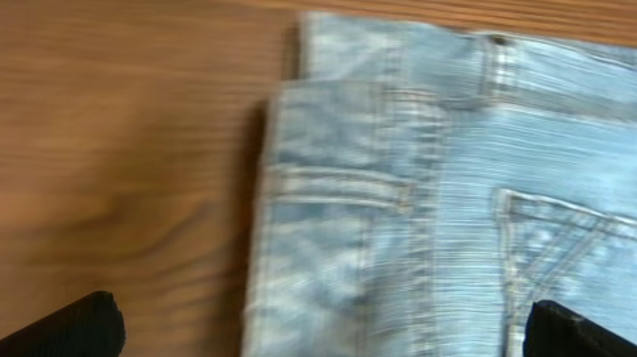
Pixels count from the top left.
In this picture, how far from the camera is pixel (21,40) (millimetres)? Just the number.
178
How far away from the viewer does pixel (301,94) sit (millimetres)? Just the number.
193
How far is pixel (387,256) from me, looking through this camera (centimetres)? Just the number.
18.9
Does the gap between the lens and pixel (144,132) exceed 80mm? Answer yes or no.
yes
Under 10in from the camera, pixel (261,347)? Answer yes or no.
yes
